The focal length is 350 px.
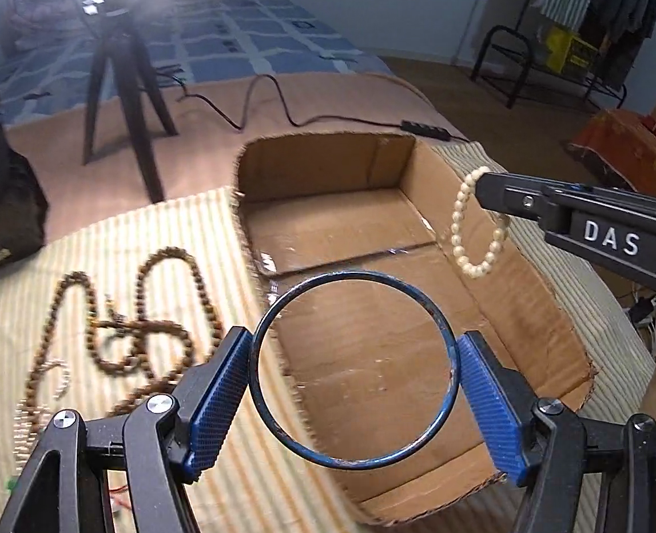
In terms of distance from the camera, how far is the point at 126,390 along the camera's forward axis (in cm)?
18.2

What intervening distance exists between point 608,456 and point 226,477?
0.18 metres

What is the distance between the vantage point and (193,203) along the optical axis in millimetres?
284

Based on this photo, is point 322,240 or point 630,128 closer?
point 322,240

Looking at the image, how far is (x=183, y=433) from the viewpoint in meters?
0.07

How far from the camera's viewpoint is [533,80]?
5.867 feet

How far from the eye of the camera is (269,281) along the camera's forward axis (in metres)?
0.24

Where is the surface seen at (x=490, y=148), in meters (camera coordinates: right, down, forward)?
(0.592, -0.426, 1.141)

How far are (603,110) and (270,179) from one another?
1.55 metres

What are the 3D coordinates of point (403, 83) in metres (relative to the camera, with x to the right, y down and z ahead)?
(0.128, -0.316, 0.543)

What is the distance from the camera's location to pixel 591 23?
1290 millimetres

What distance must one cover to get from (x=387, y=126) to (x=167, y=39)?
574 millimetres

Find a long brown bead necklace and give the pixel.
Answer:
(146, 334)

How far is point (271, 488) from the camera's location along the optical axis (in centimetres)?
16.4

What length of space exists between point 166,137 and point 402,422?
36.5cm

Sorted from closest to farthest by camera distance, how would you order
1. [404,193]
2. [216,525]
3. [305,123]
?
[216,525] < [404,193] < [305,123]

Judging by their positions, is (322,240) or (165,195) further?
(165,195)

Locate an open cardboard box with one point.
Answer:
(552, 306)

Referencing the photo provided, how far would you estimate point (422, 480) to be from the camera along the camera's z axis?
171 millimetres

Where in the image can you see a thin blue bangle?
(352,461)

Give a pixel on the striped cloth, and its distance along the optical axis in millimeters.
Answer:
(260,512), 155 millimeters
